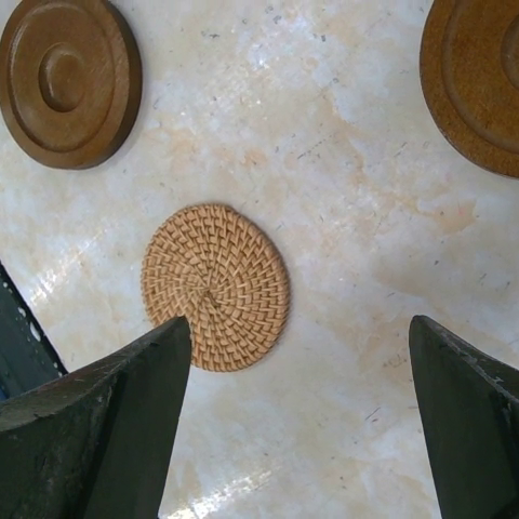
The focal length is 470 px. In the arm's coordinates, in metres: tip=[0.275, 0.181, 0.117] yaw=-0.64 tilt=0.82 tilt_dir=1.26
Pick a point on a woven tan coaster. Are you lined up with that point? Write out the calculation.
Woven tan coaster: pixel (214, 280)
Spot straight below the gripper: (367, 281)
Offset right in the picture ≈ -0.090 m
Offset up in the picture ≈ -0.003 m
Picture right, in the arm's axes = (cos(yaw), sin(yaw)) = (cos(-0.64), sin(-0.64)) = (0.802, -0.597)
Picture up, in the arm's axes = (-sin(yaw), cos(yaw)) = (0.597, 0.802)
Move = offset right × picture right + offset up × picture up = -0.090 × (0.802, -0.597) + (-0.003) × (0.597, 0.802) = (-0.074, 0.051) m
Goal = tip + move = (0.275, 0.181) + (-0.074, 0.051) = (0.201, 0.232) m
Length of the move = √((-0.074)² + 0.051²) = 0.090 m
Lined up (within 0.02 m)? 0.090 ≥ 0.02, so no
